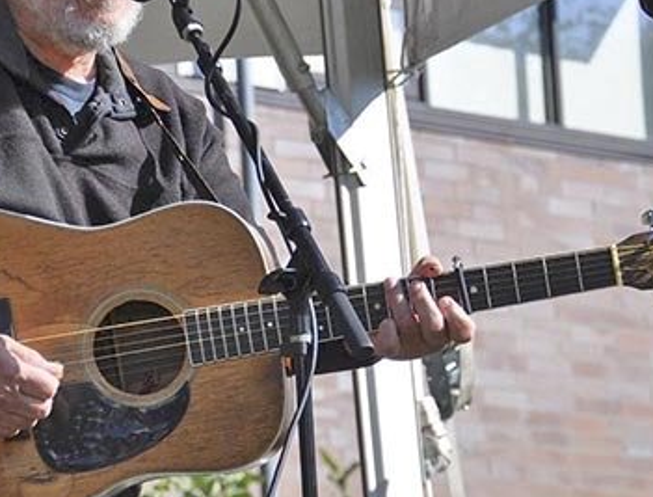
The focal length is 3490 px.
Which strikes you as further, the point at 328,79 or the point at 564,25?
the point at 564,25

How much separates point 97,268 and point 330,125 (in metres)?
1.82

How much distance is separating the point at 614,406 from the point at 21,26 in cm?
1303

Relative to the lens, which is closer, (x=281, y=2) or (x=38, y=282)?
(x=38, y=282)

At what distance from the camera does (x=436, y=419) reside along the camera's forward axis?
786 centimetres

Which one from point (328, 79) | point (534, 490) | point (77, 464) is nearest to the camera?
point (77, 464)

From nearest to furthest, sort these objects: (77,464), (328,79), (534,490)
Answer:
1. (77,464)
2. (328,79)
3. (534,490)

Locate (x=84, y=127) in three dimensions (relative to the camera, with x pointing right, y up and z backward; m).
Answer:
(-0.41, 0.20, -5.85)

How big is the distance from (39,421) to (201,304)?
36cm

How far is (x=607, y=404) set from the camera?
61.4 feet

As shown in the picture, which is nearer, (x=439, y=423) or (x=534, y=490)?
(x=439, y=423)

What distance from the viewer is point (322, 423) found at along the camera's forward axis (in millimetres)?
16515

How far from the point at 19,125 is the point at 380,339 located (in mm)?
689

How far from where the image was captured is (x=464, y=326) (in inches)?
223

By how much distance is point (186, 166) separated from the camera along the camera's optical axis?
597 cm

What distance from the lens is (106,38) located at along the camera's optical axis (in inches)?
232

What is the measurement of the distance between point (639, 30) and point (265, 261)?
14368 millimetres

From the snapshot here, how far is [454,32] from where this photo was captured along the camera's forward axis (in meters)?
7.95

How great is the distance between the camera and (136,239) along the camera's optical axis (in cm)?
576

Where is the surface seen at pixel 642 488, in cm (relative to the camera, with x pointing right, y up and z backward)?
(169, -129, -1878)

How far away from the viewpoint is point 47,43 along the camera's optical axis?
234 inches

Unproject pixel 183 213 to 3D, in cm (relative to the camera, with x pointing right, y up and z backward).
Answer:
(-24, 6, -579)

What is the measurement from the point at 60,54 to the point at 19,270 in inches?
18.1
